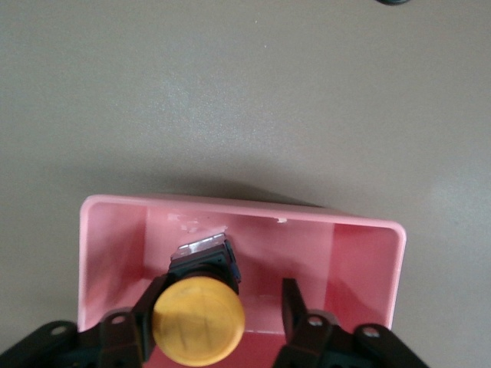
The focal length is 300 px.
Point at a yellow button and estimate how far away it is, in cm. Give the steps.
Pixel: (198, 321)
Opposite edges: (152, 321), (244, 321)
Span in the image = 244 - 152 = 92 px
Real span: about 3.8 cm
Distance = focal length * real span / span in the image = 300 * 3.8 / 92 = 12.4 cm
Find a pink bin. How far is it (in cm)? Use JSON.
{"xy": [343, 258], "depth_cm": 18.9}
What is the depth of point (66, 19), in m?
0.183
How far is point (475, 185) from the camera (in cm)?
20.7
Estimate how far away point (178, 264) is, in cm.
15.2
